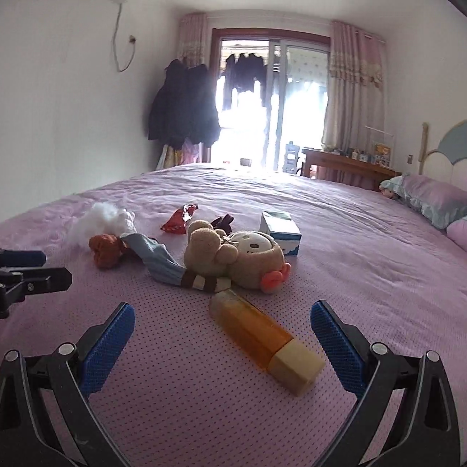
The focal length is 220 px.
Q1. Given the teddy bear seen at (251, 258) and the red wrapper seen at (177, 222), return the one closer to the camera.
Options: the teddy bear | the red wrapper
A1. the teddy bear

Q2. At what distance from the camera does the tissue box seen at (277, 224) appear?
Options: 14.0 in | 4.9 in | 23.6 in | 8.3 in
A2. 14.0 in

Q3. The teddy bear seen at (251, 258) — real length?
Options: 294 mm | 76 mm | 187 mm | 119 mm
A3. 119 mm

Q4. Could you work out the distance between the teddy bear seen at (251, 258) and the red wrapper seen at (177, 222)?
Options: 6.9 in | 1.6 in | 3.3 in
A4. 6.9 in

